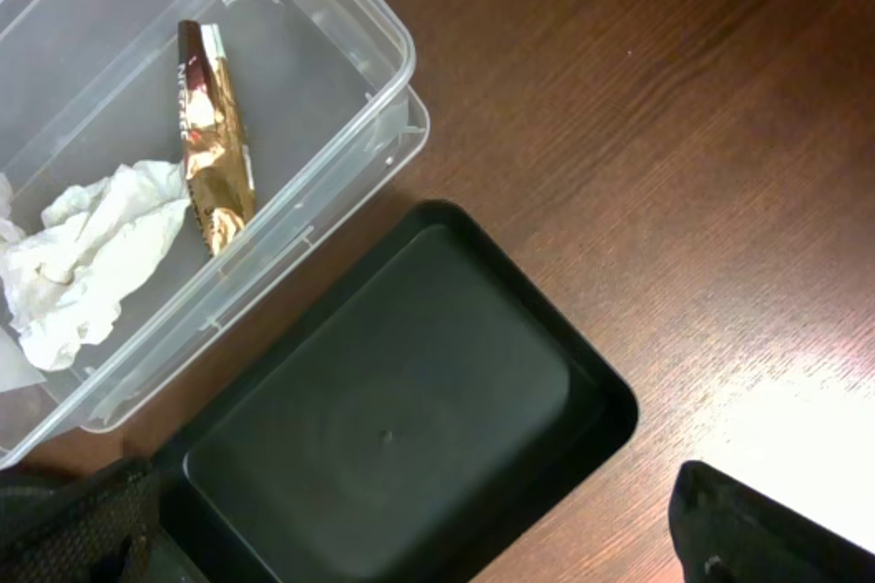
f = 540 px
Tell me: does a rightward step of the gripper take it away from the gold-brown wrapper? Answer in JSON.
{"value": true}

Compared with the white napkin @ x=82, y=256, is the shallow black tray @ x=400, y=406 on the right or the left in the picture? Answer in JSON.
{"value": "right"}

In the photo, compared with the shallow black tray @ x=400, y=406, is the white napkin @ x=82, y=256 down or up? Answer in JSON.
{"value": "up"}

